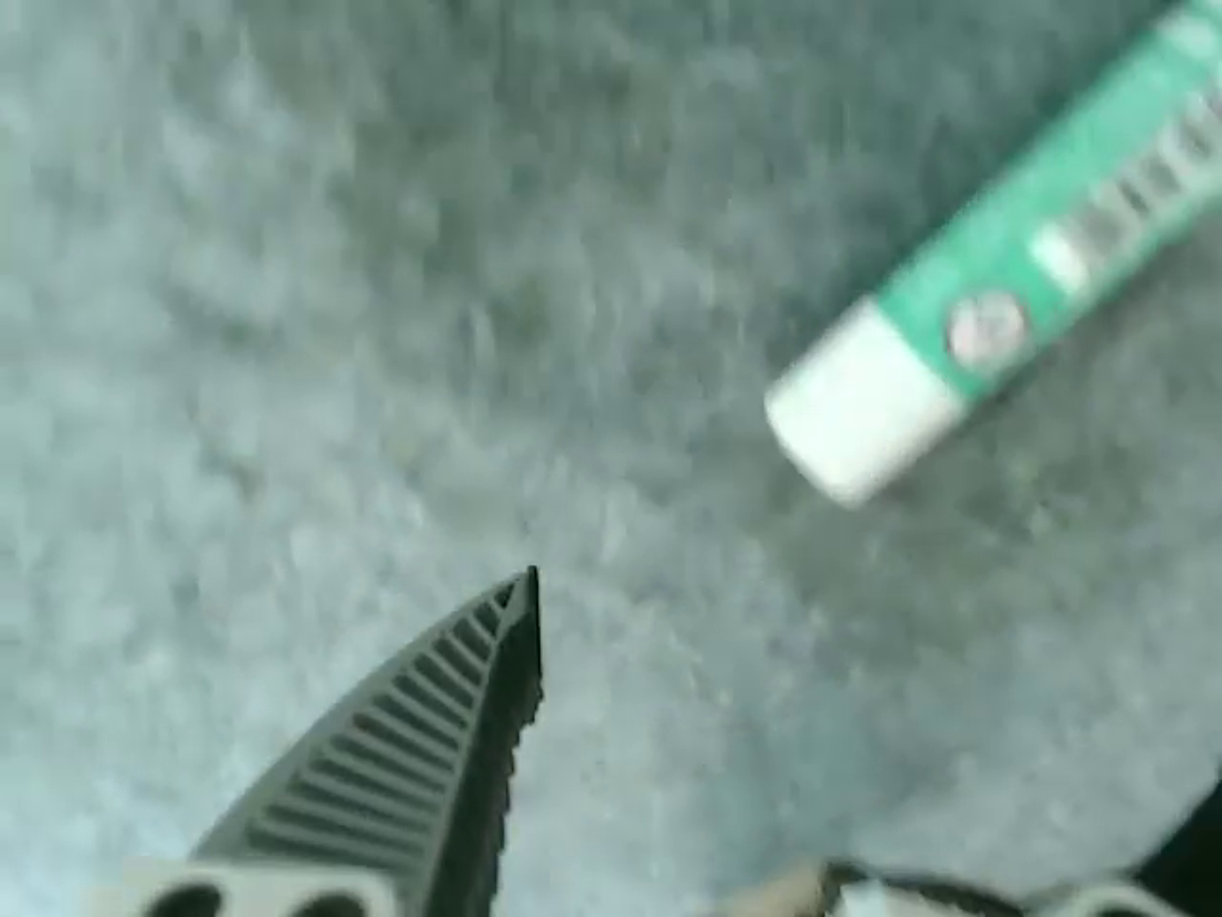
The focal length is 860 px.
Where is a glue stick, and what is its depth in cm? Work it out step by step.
Location: (1012, 287)
Opposite edges: (974, 197), (1083, 314)
Size in the image = √((1083 − 974)² + (314 − 197)²) = 160 px
True size ≈ 2.2 cm
Depth = focal length × true size ÷ size in the image = 860 × 2.2 ÷ 160 = 11.8 cm
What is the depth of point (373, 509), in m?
0.15
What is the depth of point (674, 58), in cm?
11.1
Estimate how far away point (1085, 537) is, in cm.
16.5
